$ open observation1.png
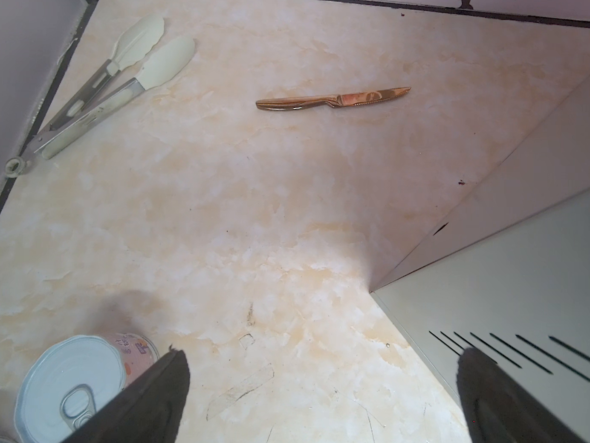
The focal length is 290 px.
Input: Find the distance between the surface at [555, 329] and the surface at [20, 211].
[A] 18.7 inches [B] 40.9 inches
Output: [A] 18.7 inches
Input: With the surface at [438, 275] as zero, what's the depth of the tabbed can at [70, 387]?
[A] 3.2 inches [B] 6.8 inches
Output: [A] 3.2 inches
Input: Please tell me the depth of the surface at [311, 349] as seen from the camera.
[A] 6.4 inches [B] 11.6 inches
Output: [B] 11.6 inches
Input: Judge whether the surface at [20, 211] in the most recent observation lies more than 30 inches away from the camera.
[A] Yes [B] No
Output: [B] No
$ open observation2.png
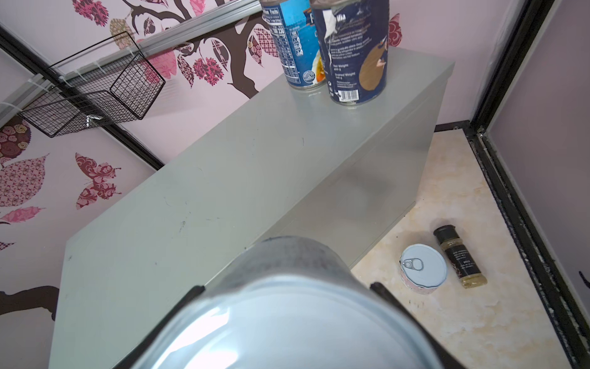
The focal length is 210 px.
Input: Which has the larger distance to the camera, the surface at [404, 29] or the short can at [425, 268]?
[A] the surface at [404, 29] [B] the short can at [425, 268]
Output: [A] the surface at [404, 29]
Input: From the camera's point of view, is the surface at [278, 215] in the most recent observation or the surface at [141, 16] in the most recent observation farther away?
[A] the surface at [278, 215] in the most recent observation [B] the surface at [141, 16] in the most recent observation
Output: [B] the surface at [141, 16] in the most recent observation
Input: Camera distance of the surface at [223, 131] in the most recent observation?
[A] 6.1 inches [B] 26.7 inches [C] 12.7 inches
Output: [C] 12.7 inches
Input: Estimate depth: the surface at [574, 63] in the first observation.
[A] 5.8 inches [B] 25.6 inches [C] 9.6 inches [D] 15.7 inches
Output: [D] 15.7 inches
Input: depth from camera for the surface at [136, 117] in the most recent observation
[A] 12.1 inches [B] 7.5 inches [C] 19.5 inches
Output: [C] 19.5 inches
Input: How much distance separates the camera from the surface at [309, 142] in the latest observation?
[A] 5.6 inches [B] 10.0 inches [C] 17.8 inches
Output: [B] 10.0 inches
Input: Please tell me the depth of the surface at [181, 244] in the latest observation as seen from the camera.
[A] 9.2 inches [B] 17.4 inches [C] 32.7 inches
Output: [A] 9.2 inches
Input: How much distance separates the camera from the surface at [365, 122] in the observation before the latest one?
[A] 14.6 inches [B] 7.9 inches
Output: [A] 14.6 inches
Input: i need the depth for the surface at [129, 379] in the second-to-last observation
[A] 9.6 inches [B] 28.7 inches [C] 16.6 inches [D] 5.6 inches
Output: [A] 9.6 inches
